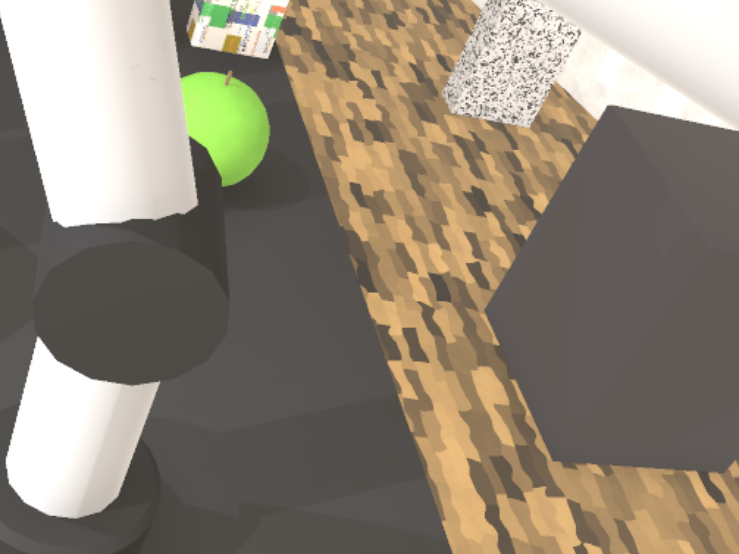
Input: Order point (231,28) and point (157,153) by distance to the camera: which is closest? Reply in plain English.
Output: Point (157,153), by the look of it.
Input: distance point (175,315) and point (0,229)
Give it in cm. Reply in plain English.
Output: I'd say 29.8 cm.
Input: how far away is point (175,315) from the camera in this shot
Give it in cm. Reply in plain English.
Output: Estimated at 37.0 cm.
Input: Given 600 cm, is point (522,227) nearer the camera than that? Yes or no?
Output: yes
